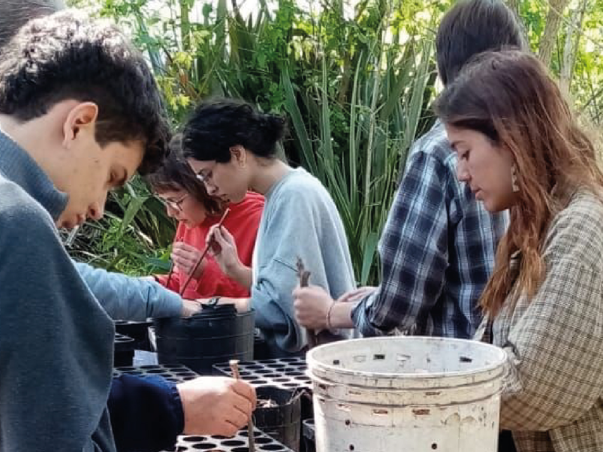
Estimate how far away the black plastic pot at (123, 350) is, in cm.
295.5
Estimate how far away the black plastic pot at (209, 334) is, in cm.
273.4
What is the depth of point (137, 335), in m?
3.266
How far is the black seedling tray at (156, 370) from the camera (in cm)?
266.6
